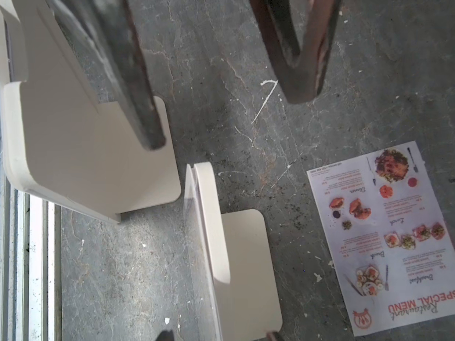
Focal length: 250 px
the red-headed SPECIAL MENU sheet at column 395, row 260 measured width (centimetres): 14.1
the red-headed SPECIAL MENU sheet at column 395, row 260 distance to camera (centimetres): 30.2
